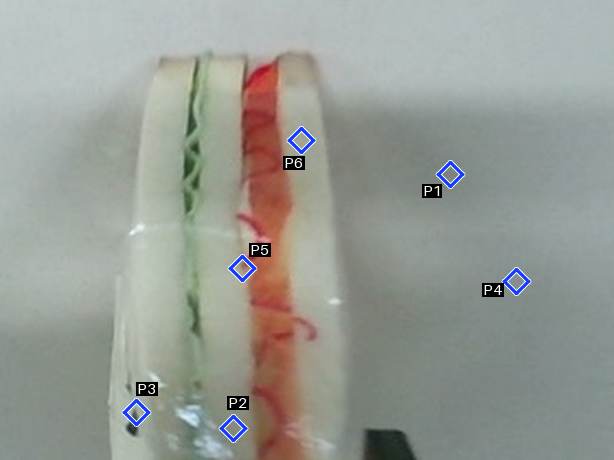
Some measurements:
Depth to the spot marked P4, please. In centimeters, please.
27.6 centimetres
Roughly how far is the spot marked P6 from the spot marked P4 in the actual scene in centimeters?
9.6 centimetres
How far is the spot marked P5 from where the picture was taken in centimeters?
20.2 centimetres
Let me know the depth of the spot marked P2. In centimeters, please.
19.4 centimetres
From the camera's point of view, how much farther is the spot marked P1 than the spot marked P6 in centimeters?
4.3 centimetres
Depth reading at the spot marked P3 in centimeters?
19.8 centimetres
